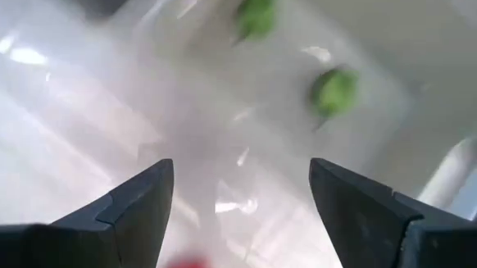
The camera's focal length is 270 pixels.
(1) Need depth of the light grey basket seen at column 347, row 50 from the camera. Use cm.
Solution: 21.8 cm
(2) Alignment to the light grey basket seen at column 347, row 50, two components please: lateral and vertical. Use cm.
Solution: Right: 9.3 cm, up: 3.6 cm
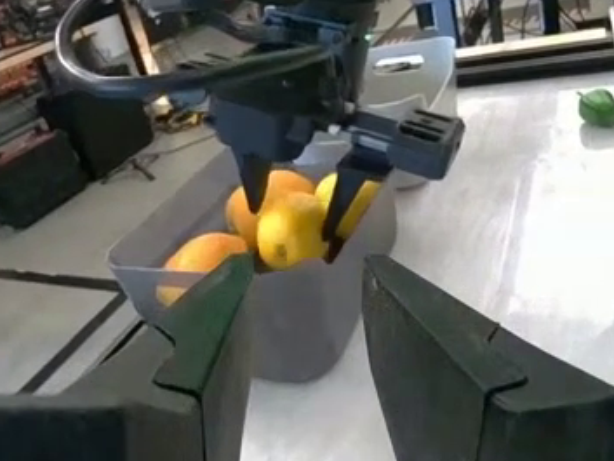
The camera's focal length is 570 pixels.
(3) Need depth of the yellow fruit seen at column 294, row 235 from the camera. Use cm.
Solution: 37.0 cm
